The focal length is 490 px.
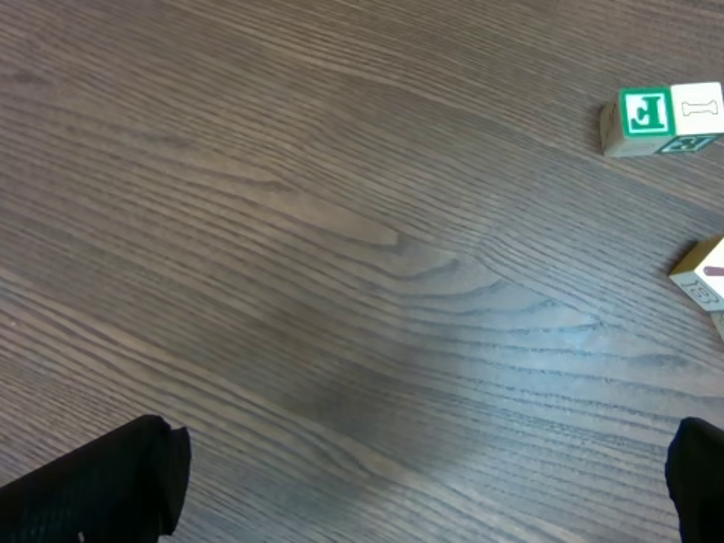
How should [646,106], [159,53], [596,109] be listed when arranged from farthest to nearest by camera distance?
[159,53], [596,109], [646,106]

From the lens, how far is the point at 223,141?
32.2 cm

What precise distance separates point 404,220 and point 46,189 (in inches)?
9.08

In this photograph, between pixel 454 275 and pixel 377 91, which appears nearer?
pixel 454 275

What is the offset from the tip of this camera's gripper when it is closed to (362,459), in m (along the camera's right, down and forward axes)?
(-0.008, 0.075, 0.190)

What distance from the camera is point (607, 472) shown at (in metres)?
0.268

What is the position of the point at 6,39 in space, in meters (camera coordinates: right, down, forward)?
(-0.236, -0.155, 0.350)

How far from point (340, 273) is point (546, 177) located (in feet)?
0.464

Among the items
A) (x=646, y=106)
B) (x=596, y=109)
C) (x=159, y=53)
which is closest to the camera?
(x=646, y=106)

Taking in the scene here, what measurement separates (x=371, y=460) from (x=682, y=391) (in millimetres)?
187

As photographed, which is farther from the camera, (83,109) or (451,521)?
(83,109)

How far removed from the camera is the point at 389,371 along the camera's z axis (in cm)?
29.0

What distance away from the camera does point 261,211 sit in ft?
1.025

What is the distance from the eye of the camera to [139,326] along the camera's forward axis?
1.021ft

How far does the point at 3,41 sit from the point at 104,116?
91mm

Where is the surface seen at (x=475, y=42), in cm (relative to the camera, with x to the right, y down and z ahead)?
(7.5, -14.9, 31.3)

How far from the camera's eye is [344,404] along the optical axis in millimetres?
290

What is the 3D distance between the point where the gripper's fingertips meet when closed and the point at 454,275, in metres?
0.207

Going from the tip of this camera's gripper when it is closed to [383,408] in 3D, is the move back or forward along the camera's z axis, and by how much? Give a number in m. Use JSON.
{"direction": "forward", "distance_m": 0.193}

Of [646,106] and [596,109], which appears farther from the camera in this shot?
[596,109]

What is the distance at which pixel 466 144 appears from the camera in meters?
0.304

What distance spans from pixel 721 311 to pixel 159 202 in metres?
0.344

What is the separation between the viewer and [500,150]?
0.988 feet

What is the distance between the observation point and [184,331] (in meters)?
0.308

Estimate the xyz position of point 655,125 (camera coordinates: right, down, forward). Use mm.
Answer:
(166, -83, 261)

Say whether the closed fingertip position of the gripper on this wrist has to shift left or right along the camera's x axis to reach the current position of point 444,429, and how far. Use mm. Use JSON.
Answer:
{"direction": "right", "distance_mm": 40}

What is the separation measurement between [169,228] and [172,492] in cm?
24.3
